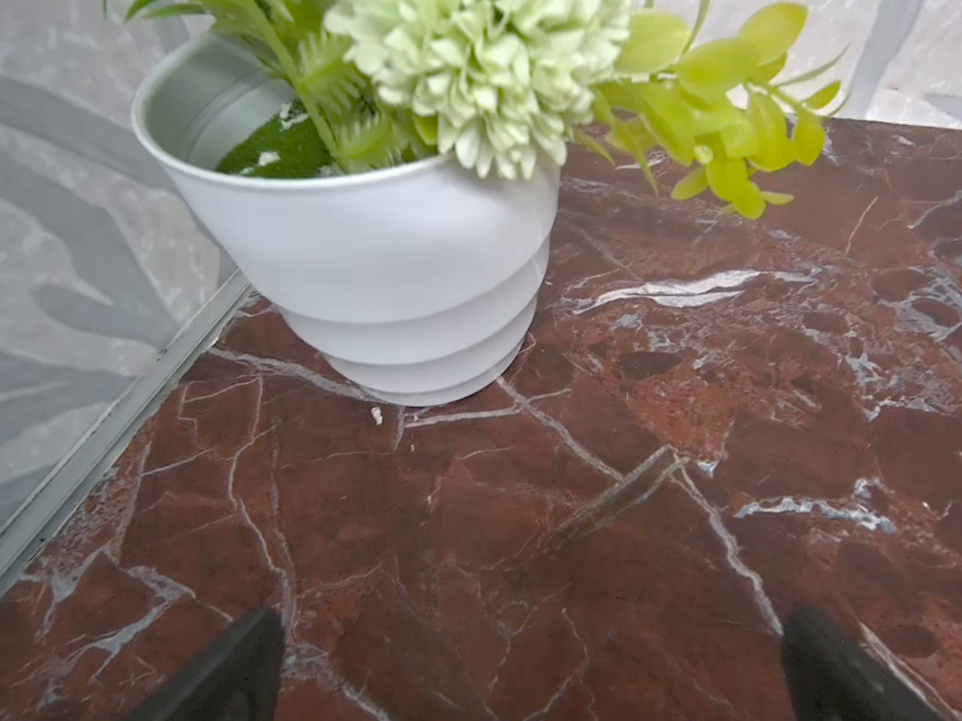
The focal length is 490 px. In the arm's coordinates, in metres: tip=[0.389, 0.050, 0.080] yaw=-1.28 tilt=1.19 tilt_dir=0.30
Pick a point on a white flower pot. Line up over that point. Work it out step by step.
White flower pot: pixel (385, 258)
Going straight down, the gripper lands at: (545, 699)
Error right in the picture ≈ -0.039 m
Error up in the picture ≈ 0.079 m
Picture right, in the arm's axes = (cos(yaw), sin(yaw)) = (cos(-1.28), sin(-1.28)) = (0.287, -0.958)
Picture up, in the arm's axes = (-sin(yaw), cos(yaw)) = (0.958, 0.287)
Move = error right × picture right + error up × picture up = -0.039 × (0.287, -0.958) + 0.079 × (0.958, 0.287) = (0.064, 0.060) m
Target = tip + move = (0.389, 0.050) + (0.064, 0.060) = (0.453, 0.110) m
Length of the move = √(0.064² + 0.060²) = 0.088 m
Already lined up (within 0.02 m)? 0.088 ≥ 0.02, so no
